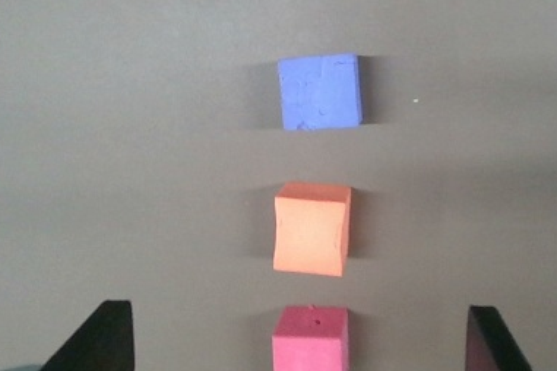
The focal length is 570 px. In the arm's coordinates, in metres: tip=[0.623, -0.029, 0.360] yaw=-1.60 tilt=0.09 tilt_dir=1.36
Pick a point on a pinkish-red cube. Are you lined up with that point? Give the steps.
Pinkish-red cube: at (310, 355)
Going straight down, the gripper lands at: (361, 162)
Offset right in the image: about -0.043 m
Offset up in the image: about -0.158 m
Image right, in the arm's axes = (cos(yaw), sin(yaw)) = (cos(-1.60), sin(-1.60)) = (-0.029, -1.000)
Image up, in the arm's axes = (-sin(yaw), cos(yaw)) = (1.000, -0.029)
Move = offset right * image right + offset up * image up = -0.043 * (-0.029, -1.000) + (-0.158) * (1.000, -0.029) = (-0.157, 0.048) m
Goal = tip + move = (0.623, -0.029) + (-0.157, 0.048) = (0.466, 0.019) m
Length of the move = sqrt((-0.157)^2 + 0.048^2) = 0.164 m
Lined up (within 0.02 m)? 0.164 >= 0.02, so no
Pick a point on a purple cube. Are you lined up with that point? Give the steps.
Purple cube: at (317, 92)
Going straight down, the gripper lands at: (361, 162)
Offset right in the image: about -0.030 m
Offset up in the image: about 0.066 m
Image right, in the arm's axes = (cos(yaw), sin(yaw)) = (cos(-1.60), sin(-1.60)) = (-0.029, -1.000)
Image up, in the arm's axes = (-sin(yaw), cos(yaw)) = (1.000, -0.029)
Move = offset right * image right + offset up * image up = -0.030 * (-0.029, -1.000) + 0.066 * (1.000, -0.029) = (0.067, 0.028) m
Goal = tip + move = (0.623, -0.029) + (0.067, 0.028) = (0.690, -0.001) m
Length of the move = sqrt(0.067^2 + 0.028^2) = 0.073 m
Lined up (within 0.02 m)? 0.073 >= 0.02, so no
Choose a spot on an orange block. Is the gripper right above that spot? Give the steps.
Orange block: at (312, 230)
Going straight down, the gripper lands at: (361, 162)
Offset right in the image: about -0.040 m
Offset up in the image: about -0.049 m
Image right, in the arm's axes = (cos(yaw), sin(yaw)) = (cos(-1.60), sin(-1.60)) = (-0.029, -1.000)
Image up, in the arm's axes = (-sin(yaw), cos(yaw)) = (1.000, -0.029)
Move = offset right * image right + offset up * image up = -0.040 * (-0.029, -1.000) + (-0.049) * (1.000, -0.029) = (-0.048, 0.041) m
Goal = tip + move = (0.623, -0.029) + (-0.048, 0.041) = (0.575, 0.012) m
Length of the move = sqrt((-0.048)^2 + 0.041^2) = 0.063 m
Lined up (within 0.02 m)? 0.063 >= 0.02, so no
